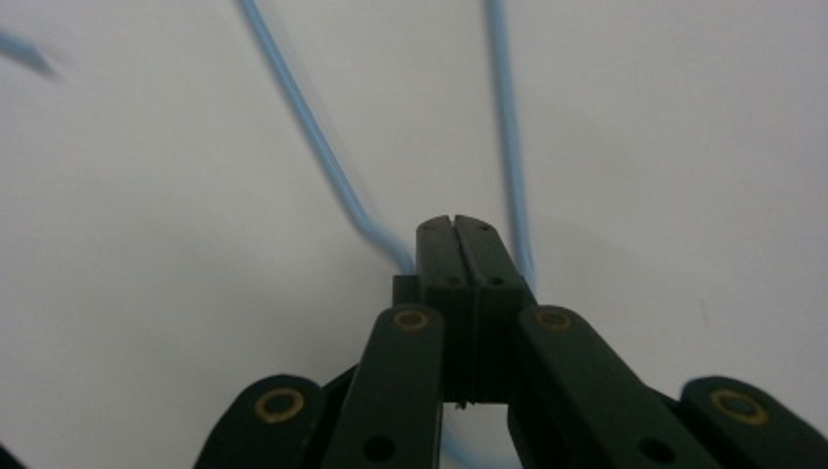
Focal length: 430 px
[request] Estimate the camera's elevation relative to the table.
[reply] The lens's height over the table is 16.8 cm.
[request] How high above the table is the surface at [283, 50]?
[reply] Relative to the table, the height of the surface at [283, 50] is 0.0 cm.
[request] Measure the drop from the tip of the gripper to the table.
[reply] The fingertips are 5.6 cm off the table.
